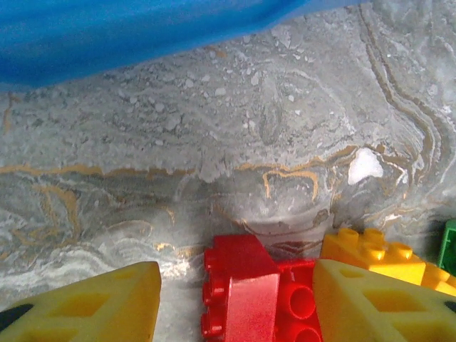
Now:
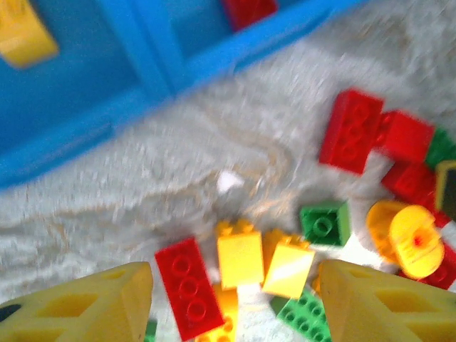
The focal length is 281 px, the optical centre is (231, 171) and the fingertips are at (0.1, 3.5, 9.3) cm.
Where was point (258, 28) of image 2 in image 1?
out of view
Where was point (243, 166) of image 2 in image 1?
[389, 148]
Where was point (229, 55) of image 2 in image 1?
out of view
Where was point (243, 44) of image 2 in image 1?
out of view
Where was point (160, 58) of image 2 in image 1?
out of view
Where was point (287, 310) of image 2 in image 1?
out of view
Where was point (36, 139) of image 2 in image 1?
out of view
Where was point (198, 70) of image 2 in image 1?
out of view
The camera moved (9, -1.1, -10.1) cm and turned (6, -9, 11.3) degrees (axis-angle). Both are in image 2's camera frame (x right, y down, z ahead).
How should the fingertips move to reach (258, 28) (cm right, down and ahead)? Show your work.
Same point in image 1: out of view, so can't triangulate
Estimated depth ~ 16.9 cm
Right of the camera = (x - centre x) * depth / focal length = (258 - 231) * 16.9 / 281 = 1.6 cm
Down from the camera = (y - centre y) * depth / focal length = (28 - 171) * 16.9 / 281 = -8.6 cm
Offset = (right, down, depth) - fingertips = (1.6, -8.6, 16.9) - (0.1, 3.5, 9.3) = (1.5, -12.1, 7.6) cm
Would the fingertips close on that exact spot? no
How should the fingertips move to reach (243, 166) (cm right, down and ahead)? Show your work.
Same point in image 1: (389, 148)
Lens distortion: small
Corrected for the turn = (389, 148) rotated by (-6, 9, -11.3) degrees = (445, 138)
Disparity in x = 445 - 243 = 202 px
Pixels from centre = 445 - 231 = 214 px
Depth = (focal length * move right - pixels from centre * move ahead) / disparity = (281 * 9 - 214 * (-10.1)) / 202 = (2529 - (-2161.4)) / 202 = 4690.4 / 202 = 23.2 cm
Right of the camera = (x - centre x) * depth / focal length = (243 - 231) * 23.2 / 281 = 1.0 cm
Down from the camera = (y - centre y) * depth / focal length = (166 - 171) * 23.2 / 281 = -0.4 cm
Offset = (right, down, depth) - fingertips = (1.0, -0.4, 23.2) - (0.1, 3.5, 9.3) = (0.9, -3.9, 13.9) cm
Would the fingertips close on that exact spot? no
